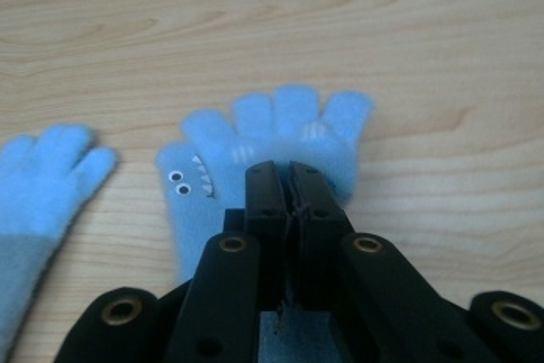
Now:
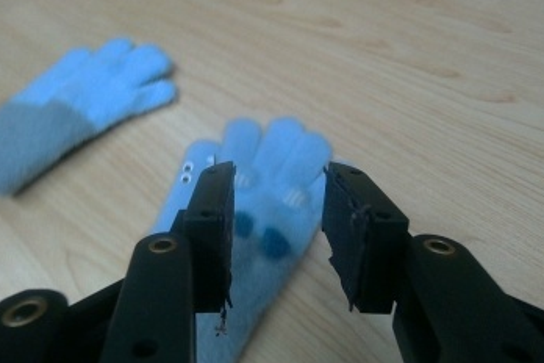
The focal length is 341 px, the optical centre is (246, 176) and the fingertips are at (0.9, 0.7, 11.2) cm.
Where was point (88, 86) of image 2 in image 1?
[14, 203]
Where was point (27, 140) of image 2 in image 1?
out of view
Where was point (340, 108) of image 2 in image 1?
[280, 76]
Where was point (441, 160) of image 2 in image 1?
[392, 66]
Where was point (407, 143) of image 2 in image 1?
[356, 70]
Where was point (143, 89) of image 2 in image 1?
[78, 169]
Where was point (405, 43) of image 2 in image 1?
out of view
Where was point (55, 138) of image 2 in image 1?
[13, 276]
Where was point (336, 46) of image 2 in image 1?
[234, 30]
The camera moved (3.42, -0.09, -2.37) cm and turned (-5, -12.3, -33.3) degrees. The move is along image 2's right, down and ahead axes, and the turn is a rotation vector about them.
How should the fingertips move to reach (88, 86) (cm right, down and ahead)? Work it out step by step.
Match in image 1: (14, 203)
Lens distortion: small
Corrected for the turn = (14, 203) rotated by (5, 12.3, 33.3) degrees = (132, 74)
Shift in x = 132 − 88 = 44 px
Pixels from centre = 132 − 246 = -114 px
Depth = (focal length × move right − pixels from centre × move ahead) / shift = (341 × 3.42 − (-114) × (-2.37)) / 44 = (1166.22 − 270.18) / 44 = 896.04 / 44 = 20.4 cm
Right of the camera = (x − centre x) × depth / focal length = (88 − 246) × 20.4 / 341 = -9.5 cm
Down from the camera = (y − centre y) × depth / focal length = (86 − 176) × 20.4 / 341 = -5.4 cm
From the fingertips = (right, down, depth) − fingertips = (-9.5, -5.4, 20.4) − (0.9, 0.7, 11.2) = (-10.4, -6.1, 9.2) cm
Would closing now pinch that exact spot? no
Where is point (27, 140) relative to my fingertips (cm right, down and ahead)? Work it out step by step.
Match in image 1: out of view, so can't triangulate
Depth by eye ≈ 18.7 cm
Right of the camera = (x − centre x) × depth / focal length = (27 − 246) × 18.7 / 341 = -12.0 cm
Down from the camera = (y − centre y) × depth / focal length = (140 − 176) × 18.7 / 341 = -2.0 cm
From the fingertips = (right, down, depth) − fingertips = (-12.0, -2.0, 18.7) − (0.9, 0.7, 11.2) = (-12.9, -2.7, 7.5) cm
Would closing now pinch that exact spot? no
